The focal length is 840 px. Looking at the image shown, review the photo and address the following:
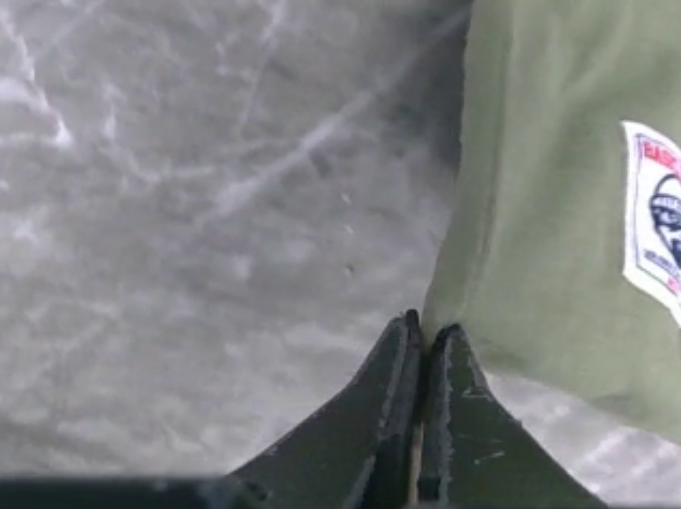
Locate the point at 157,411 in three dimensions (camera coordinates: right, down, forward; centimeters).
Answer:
(-5.8, 5.1, 28.6)

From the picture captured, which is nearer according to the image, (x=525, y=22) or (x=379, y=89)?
(x=525, y=22)

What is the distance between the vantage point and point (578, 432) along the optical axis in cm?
34.4

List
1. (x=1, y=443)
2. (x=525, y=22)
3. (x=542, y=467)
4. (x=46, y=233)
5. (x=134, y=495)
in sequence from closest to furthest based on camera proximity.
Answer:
1. (x=134, y=495)
2. (x=542, y=467)
3. (x=525, y=22)
4. (x=46, y=233)
5. (x=1, y=443)

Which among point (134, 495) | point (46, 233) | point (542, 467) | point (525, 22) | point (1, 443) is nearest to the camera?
point (134, 495)

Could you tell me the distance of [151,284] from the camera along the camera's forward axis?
0.858 feet

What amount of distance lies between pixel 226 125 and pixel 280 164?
0.064 feet

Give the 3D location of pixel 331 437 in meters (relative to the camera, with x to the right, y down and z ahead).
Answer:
(-0.001, 0.020, 0.093)

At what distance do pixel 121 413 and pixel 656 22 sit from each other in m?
0.209

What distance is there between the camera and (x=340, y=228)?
0.267 meters

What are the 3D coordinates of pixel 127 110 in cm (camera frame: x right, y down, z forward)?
(-5.6, -3.8, 23.4)

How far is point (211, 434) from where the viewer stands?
11.65 inches

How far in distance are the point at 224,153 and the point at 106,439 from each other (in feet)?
0.348

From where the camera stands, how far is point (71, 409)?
0.909ft

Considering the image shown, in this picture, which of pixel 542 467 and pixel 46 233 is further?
pixel 46 233

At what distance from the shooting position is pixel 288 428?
0.303m

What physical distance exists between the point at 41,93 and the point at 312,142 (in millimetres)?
72

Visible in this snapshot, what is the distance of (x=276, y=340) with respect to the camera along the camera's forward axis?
0.928 feet

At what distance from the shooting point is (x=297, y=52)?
235mm

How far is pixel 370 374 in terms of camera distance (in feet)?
0.376

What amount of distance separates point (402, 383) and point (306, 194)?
152 millimetres
